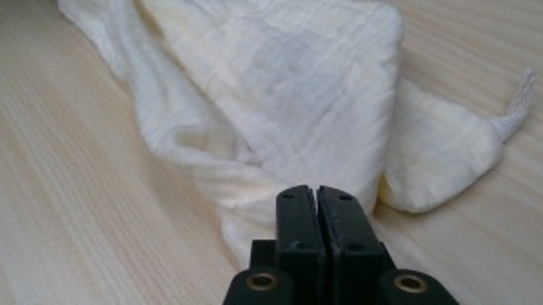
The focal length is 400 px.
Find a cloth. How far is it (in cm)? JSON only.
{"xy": [271, 71], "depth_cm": 19.1}
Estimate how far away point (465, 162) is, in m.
0.15
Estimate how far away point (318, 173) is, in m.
0.17
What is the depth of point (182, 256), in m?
0.15
